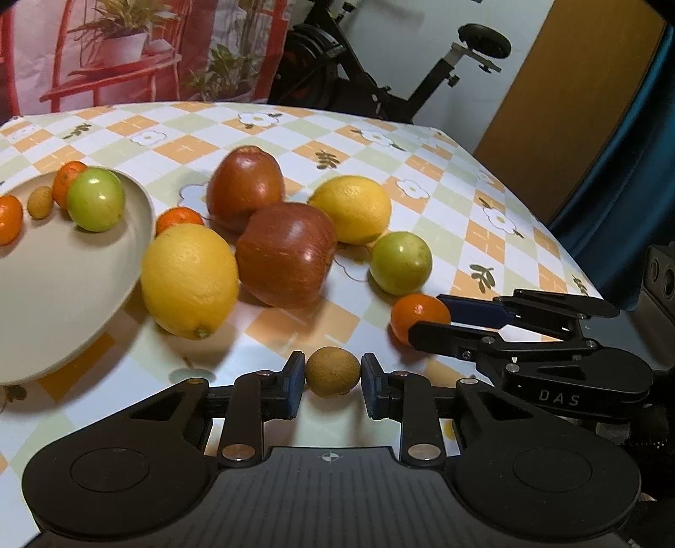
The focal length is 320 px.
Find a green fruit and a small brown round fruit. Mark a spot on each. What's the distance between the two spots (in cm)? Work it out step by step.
Green fruit: pixel (401, 262), depth ≈ 21.1 cm
Small brown round fruit: pixel (333, 371), depth ≈ 14.4 cm
Difference in the image plane ≈ 7.3 cm
Depth difference = 21.1 - 14.4 = 6.7 cm
Distance = sqrt(difference in the image plane^2 + depth difference^2) = sqrt(7.3^2 + 6.7^2) = 9.9 cm
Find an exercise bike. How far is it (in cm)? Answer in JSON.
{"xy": [357, 94], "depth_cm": 112.5}
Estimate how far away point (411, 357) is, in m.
0.21
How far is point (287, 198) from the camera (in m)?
0.28
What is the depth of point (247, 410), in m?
0.08
